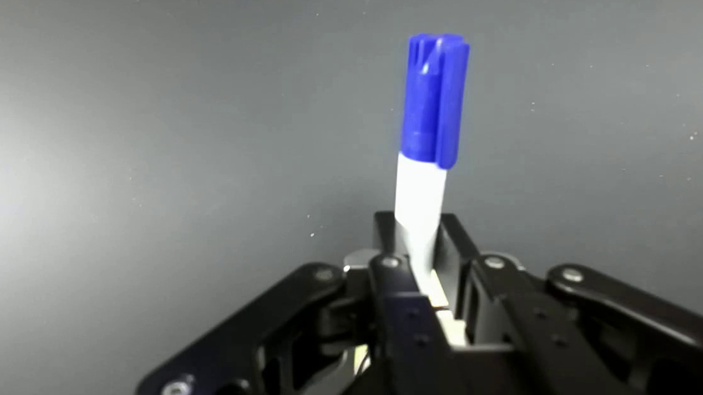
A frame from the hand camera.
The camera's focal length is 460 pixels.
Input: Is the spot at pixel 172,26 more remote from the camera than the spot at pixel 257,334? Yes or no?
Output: yes
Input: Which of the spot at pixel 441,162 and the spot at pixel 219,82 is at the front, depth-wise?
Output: The spot at pixel 441,162, I think.
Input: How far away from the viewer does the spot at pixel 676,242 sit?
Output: That's 32.0 centimeters.
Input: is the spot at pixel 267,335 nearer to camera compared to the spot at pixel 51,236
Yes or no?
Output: yes
